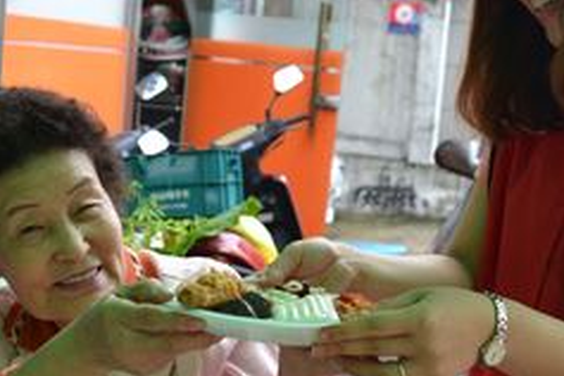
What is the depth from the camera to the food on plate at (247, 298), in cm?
119.6
